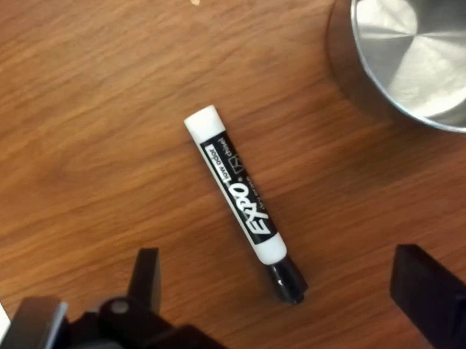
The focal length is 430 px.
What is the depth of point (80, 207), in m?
0.259
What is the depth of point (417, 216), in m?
0.242
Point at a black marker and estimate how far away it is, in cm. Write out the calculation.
Location: (204, 125)
Edges: (197, 112), (297, 302)
Span in pixels = √((297 - 197)² + (302 - 112)²) = 215 px
Real span ≈ 12.0 cm
Distance from the camera = focal length × real span / span in pixels = 430 × 12.0 / 215 = 24.0 cm
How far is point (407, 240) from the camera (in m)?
0.245
